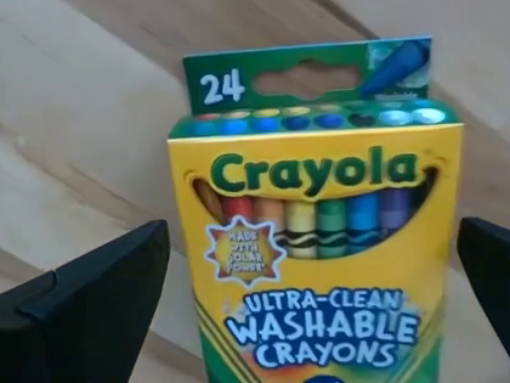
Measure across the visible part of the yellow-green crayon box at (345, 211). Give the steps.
Actual size ≈ 7.0 cm
Endpoints: (180, 211), (453, 211)
Apparent size = 453 - 180 = 273 px
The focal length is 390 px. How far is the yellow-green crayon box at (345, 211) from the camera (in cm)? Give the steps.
Depth = focal length * actual size / apparent size = 390 * 7.0 / 273 = 10.0 cm
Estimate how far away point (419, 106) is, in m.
0.100
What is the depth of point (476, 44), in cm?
11.7
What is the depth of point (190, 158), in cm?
9.6
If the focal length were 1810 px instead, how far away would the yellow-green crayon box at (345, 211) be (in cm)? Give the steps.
Depth = focal length * actual size / apparent size = 1810 * 7.0 / 273 = 46.4 cm
